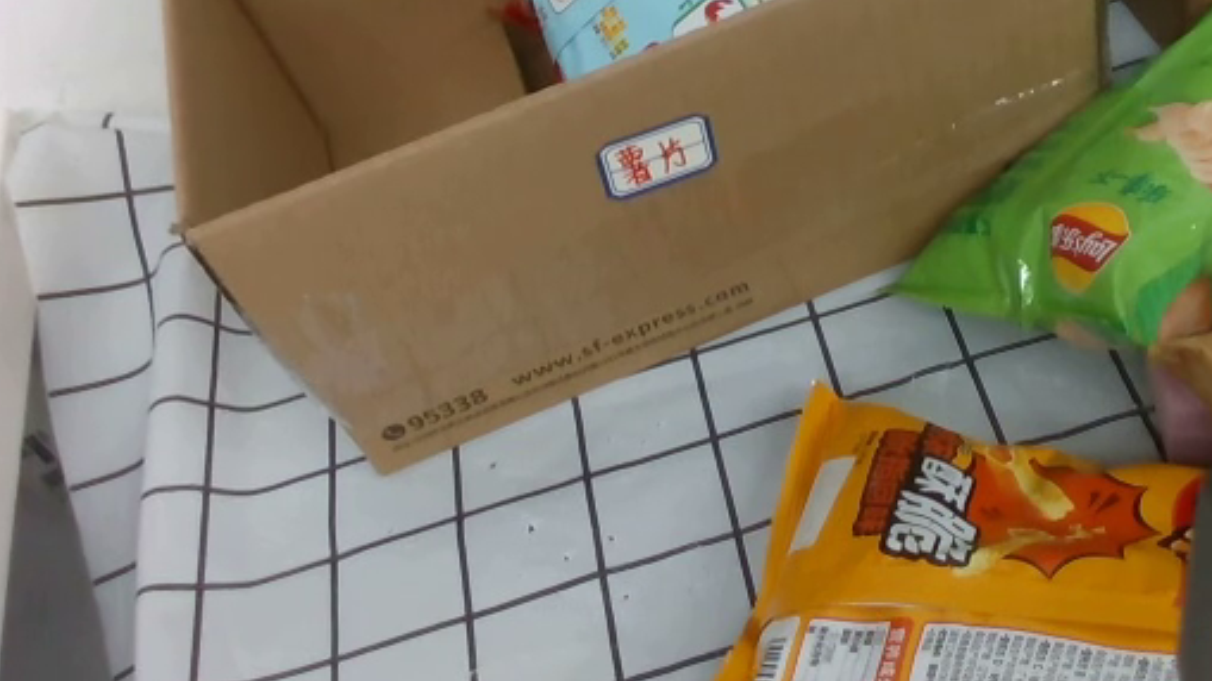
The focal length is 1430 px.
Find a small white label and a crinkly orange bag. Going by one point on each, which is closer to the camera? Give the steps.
Small white label: at (656, 155), depth ≈ 47.4 cm
Crinkly orange bag: at (982, 560), depth ≈ 39.5 cm
Compare the depths: 39.5 < 47.4
Closer to the camera: crinkly orange bag
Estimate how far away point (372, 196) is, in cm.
44.6
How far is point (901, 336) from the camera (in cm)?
54.3
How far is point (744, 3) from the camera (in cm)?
54.6
